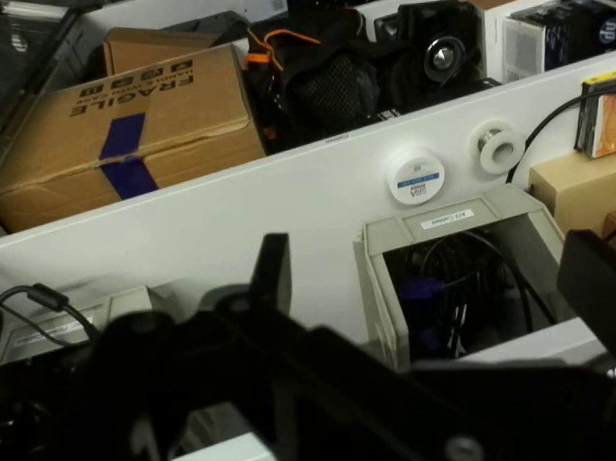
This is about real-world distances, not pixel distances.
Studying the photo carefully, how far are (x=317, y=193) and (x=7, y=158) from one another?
42.7cm

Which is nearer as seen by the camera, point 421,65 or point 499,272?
point 499,272

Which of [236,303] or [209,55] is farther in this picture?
[209,55]

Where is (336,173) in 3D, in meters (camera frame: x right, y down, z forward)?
(0.033, -0.065, 0.564)

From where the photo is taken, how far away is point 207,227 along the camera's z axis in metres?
0.577

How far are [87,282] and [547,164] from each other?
0.583m

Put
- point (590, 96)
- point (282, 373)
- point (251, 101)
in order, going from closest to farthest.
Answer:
1. point (282, 373)
2. point (590, 96)
3. point (251, 101)

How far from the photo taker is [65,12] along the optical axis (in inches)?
46.00

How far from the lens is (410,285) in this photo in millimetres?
593

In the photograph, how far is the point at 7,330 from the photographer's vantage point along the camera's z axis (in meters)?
0.568

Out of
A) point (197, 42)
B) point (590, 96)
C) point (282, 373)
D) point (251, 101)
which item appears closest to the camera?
point (282, 373)

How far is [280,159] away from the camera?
54.5cm

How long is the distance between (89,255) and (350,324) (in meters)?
0.347

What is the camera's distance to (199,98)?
2.350 feet

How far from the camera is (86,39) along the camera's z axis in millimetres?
1175

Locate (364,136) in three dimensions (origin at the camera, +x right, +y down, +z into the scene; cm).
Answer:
(6.4, -10.5, 54.5)

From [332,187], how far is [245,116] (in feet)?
0.522

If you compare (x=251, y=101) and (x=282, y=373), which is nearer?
(x=282, y=373)

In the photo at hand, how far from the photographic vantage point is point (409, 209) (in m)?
0.600

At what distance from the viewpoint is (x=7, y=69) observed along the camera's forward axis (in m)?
0.873

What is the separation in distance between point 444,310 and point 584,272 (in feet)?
1.556

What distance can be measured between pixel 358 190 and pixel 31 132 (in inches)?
19.23

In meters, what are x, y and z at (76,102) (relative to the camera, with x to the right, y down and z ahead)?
(-0.355, -0.198, 0.799)
